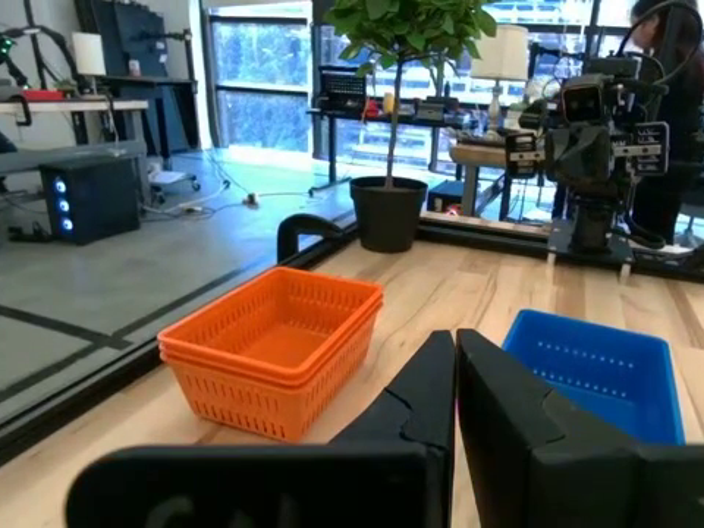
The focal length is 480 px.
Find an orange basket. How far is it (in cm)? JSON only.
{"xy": [239, 374], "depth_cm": 30.9}
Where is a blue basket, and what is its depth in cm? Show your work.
Position in the image: (605, 364)
Opposite edges: (518, 316), (678, 404)
Size in pixels = sqrt((678 - 518)^2 + (404 - 316)^2) = 183 px
Real size: about 13.1 cm
Distance = focal length * real size / size in pixels = 480 * 13.1 / 183 = 34.4 cm
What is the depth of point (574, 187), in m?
0.691
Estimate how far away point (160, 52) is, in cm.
405.4
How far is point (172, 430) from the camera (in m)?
0.341
